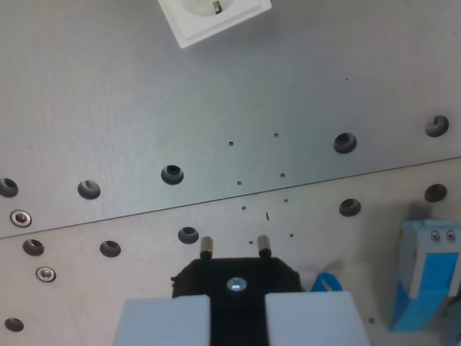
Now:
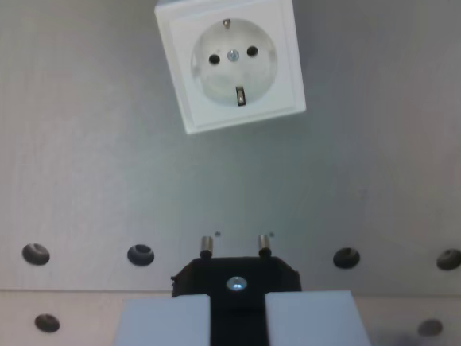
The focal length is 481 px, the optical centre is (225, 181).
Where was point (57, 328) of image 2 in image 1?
[119, 251]
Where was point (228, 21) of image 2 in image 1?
out of view
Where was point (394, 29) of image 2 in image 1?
out of view
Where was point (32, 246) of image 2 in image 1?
[84, 183]
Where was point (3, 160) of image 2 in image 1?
[47, 113]
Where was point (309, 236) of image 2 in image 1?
[308, 130]
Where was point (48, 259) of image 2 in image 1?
[99, 192]
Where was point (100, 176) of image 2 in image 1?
[125, 112]
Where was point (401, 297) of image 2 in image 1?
[402, 170]
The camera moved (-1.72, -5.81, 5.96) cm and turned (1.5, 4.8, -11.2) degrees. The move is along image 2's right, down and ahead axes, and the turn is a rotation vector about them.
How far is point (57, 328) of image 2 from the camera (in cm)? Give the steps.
Same point in image 1: (119, 251)
Lens distortion: small
Without the rotation = (119, 251) rotated by (-1.5, -4.8, 11.2) degrees = (62, 239)
Shift in y = 239 - 328 = -89 px
Pixels from centre = 239 - 181 = 58 px
Depth = (focal length * move down - pixels from centre * move ahead) / shift = (481 * (-5.81) - 58 * 5.96) / (-89) = (-2794.61 - 345.68) / (-89) = -3140.29 / (-89) = 35.3 cm
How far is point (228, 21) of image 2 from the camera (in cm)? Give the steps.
Same point in image 1: out of view, so can't triangulate
Depth by eye: about 21.8 cm
